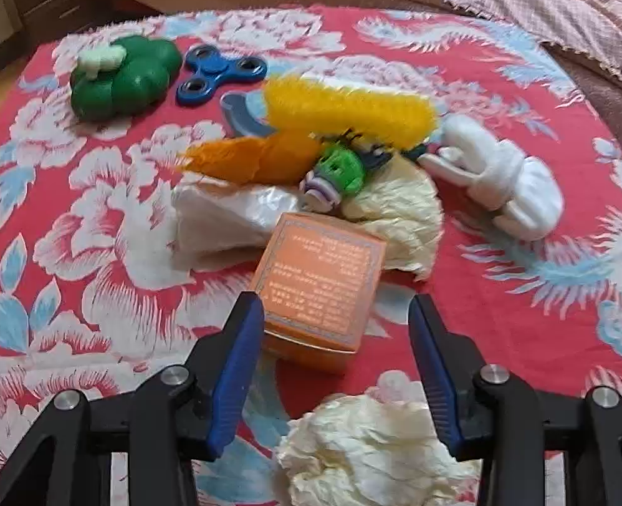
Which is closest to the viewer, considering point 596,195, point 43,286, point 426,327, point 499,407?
point 499,407

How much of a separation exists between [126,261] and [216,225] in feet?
0.192

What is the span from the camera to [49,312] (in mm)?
171

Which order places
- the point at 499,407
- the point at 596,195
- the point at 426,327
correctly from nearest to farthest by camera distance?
the point at 499,407 → the point at 426,327 → the point at 596,195

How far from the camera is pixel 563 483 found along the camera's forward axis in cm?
13.1

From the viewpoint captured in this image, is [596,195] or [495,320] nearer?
[495,320]

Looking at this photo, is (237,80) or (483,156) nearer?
(483,156)

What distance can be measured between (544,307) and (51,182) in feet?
1.021

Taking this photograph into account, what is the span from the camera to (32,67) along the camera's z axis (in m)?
0.285

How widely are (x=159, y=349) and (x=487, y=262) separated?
0.566ft

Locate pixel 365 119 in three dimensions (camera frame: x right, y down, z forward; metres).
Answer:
(0.023, -0.058, 0.158)

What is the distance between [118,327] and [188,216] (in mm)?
67

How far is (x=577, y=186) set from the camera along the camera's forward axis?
8.73 inches

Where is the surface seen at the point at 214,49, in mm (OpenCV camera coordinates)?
(-82, -162, 273)

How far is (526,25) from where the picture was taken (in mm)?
518

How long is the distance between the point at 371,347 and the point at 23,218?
224 mm

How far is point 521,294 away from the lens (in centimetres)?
18.2

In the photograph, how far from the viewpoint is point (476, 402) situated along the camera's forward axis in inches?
2.91

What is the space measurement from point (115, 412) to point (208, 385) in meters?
0.024

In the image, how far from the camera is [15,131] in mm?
237

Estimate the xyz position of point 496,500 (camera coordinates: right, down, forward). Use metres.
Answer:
(0.029, 0.042, 0.048)

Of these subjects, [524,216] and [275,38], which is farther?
[275,38]

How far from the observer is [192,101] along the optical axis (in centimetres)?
24.5
